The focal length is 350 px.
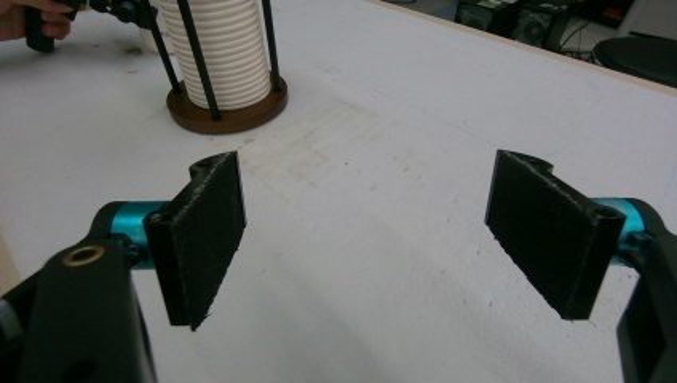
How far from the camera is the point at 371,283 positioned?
191 millimetres

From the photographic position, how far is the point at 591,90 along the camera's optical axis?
1.135ft

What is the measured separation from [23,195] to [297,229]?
193mm

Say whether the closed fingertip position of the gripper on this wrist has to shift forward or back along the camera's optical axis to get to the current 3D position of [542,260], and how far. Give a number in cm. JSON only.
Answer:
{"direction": "back", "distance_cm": 2.7}

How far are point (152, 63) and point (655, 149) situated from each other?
0.485 metres

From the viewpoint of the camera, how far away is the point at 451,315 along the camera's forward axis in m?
0.178

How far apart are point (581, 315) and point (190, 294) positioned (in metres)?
0.087

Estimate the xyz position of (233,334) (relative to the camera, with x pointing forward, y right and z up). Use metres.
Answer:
(0.171, -0.051, -0.071)

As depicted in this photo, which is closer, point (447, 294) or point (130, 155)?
point (447, 294)

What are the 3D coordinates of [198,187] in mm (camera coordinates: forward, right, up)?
(84, -34, 1)

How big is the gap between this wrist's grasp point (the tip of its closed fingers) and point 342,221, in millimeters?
111

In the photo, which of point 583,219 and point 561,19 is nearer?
point 583,219

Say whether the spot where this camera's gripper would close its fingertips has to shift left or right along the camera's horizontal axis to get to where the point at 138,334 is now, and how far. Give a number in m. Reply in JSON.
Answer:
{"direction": "left", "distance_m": 0.038}

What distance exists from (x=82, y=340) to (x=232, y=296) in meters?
0.143

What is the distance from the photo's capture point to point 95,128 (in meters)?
0.292

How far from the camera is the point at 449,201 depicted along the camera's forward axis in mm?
236

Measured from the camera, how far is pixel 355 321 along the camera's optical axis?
0.577 ft

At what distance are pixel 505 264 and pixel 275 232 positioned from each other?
0.138 m

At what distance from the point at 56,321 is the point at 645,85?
487 millimetres

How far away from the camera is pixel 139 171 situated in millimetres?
255

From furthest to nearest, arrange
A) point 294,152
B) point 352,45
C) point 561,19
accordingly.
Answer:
1. point 561,19
2. point 352,45
3. point 294,152

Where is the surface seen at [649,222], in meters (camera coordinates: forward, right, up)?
(0.076, 0.069, -0.007)

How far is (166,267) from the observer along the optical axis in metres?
0.071

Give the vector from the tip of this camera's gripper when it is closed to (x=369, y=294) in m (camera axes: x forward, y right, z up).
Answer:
(0.074, 0.008, -0.049)

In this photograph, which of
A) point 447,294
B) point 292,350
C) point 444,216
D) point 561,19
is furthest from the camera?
point 561,19

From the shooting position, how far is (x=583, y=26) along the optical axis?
5.580 ft
